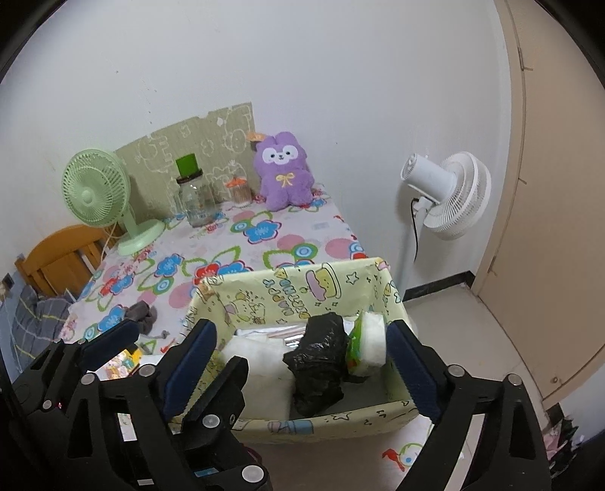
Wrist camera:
Could you tell me whether the purple plush at column 280, row 161 would fit into a gap 20 cm wide?
Answer: yep
The white floor fan at column 454, row 188 vs the box at column 240, row 300, which is nearer the lens?
Answer: the box
